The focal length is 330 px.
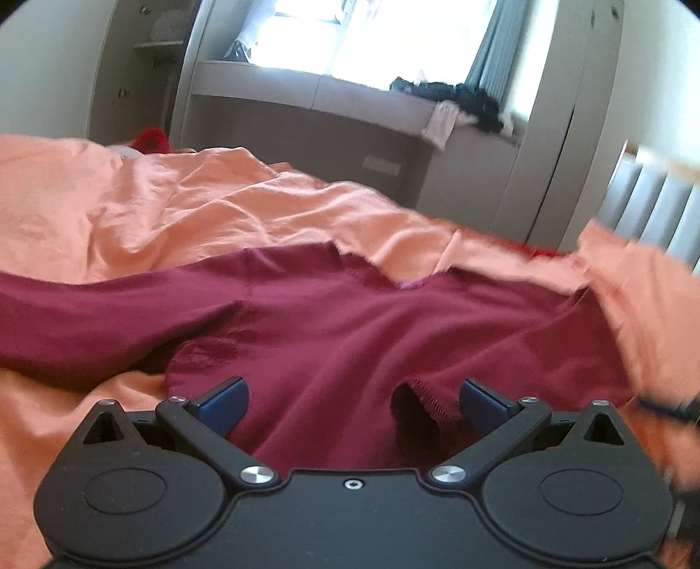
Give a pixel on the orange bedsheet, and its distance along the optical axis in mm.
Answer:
(218, 210), 420 mm

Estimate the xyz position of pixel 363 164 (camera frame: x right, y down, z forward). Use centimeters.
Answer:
(4.2, -95.1, 209.0)

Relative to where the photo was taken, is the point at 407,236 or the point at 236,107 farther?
the point at 236,107

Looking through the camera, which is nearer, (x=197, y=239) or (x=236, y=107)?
(x=197, y=239)

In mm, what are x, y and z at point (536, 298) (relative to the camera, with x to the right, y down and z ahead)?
(245, -8, 400)

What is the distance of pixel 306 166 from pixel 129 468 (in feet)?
7.434

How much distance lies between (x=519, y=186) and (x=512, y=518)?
199.0 cm

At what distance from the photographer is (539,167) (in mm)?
1590

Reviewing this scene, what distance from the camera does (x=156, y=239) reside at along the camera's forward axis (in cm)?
34.8

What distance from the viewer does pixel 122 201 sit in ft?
1.435

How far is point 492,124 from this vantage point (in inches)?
57.31

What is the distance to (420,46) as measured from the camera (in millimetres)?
1821

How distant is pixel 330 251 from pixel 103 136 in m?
1.953

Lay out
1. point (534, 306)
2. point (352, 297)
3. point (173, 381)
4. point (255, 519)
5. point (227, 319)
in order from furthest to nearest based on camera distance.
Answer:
point (534, 306), point (352, 297), point (227, 319), point (173, 381), point (255, 519)

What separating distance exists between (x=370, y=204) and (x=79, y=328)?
22.45 inches

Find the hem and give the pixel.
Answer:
(428, 395)

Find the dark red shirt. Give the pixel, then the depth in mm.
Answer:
[350, 315], 285 mm

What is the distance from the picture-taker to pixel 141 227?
37.6cm

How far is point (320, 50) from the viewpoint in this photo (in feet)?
5.898

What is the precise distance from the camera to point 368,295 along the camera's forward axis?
33.4 centimetres
